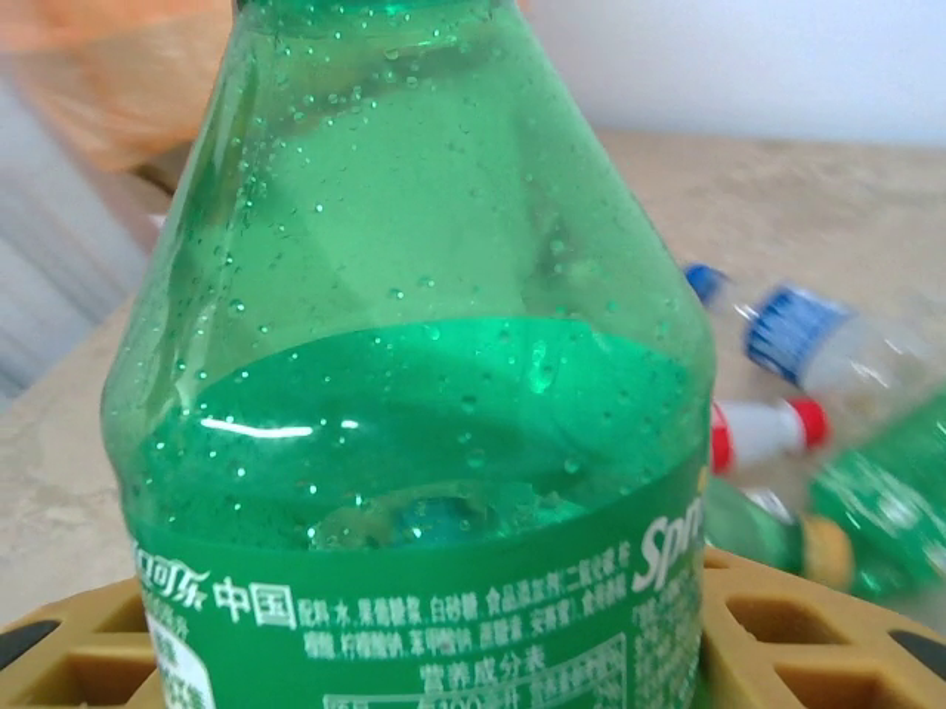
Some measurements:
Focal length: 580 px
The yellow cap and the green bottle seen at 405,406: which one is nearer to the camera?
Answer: The green bottle is in front.
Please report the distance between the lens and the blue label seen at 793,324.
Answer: I'd say 34.8 centimetres.
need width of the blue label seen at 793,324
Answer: Best guess: 4.2 centimetres.
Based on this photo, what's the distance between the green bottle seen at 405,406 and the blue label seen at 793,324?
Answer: Approximately 36.1 centimetres.
